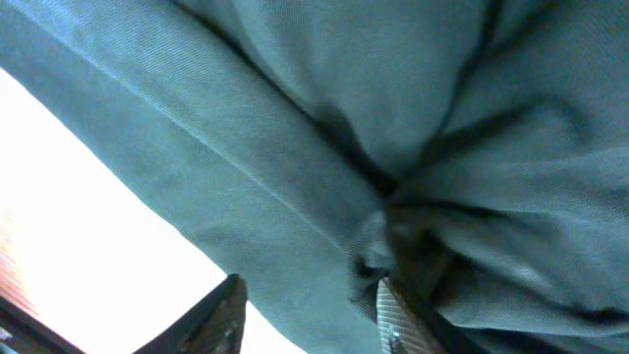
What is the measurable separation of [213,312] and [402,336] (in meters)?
0.04

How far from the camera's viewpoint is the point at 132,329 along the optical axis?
0.26m

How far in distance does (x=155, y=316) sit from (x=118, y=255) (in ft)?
0.19

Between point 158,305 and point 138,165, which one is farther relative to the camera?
point 158,305

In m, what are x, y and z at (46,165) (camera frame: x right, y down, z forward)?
(-0.178, -0.007, 0.212)

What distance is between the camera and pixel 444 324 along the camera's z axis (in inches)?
2.48

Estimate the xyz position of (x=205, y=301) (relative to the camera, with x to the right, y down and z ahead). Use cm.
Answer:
(-2.4, 2.9, 7.3)

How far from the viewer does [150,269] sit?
0.742 ft

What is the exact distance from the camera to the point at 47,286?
10.77 inches

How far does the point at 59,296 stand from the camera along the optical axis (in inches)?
10.84

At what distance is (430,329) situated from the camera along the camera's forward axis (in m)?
0.06

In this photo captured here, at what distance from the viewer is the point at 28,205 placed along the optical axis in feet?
0.77

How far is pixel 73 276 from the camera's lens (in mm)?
257

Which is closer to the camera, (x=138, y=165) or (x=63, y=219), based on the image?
(x=138, y=165)

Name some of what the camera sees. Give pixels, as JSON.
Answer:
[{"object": "fabric", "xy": [324, 98]}]

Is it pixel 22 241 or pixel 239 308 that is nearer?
pixel 239 308

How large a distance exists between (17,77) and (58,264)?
0.15 meters

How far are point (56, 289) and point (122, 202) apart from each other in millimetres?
142
